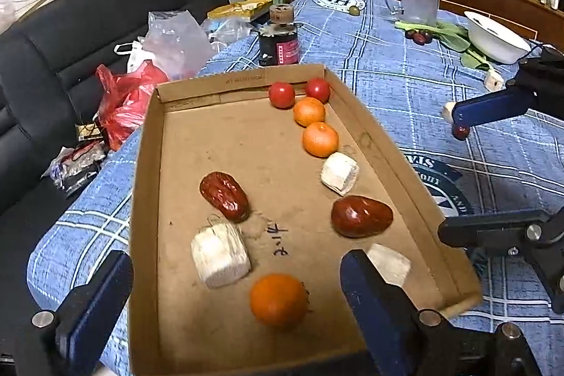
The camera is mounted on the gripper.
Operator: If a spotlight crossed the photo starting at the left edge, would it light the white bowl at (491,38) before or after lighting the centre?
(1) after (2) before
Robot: (1) after
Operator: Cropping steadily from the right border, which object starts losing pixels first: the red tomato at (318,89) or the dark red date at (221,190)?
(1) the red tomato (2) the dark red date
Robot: (1) the red tomato
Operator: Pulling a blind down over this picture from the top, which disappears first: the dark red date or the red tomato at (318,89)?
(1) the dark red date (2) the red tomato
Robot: (2) the red tomato
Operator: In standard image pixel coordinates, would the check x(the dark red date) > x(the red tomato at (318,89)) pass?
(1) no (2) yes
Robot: (1) no
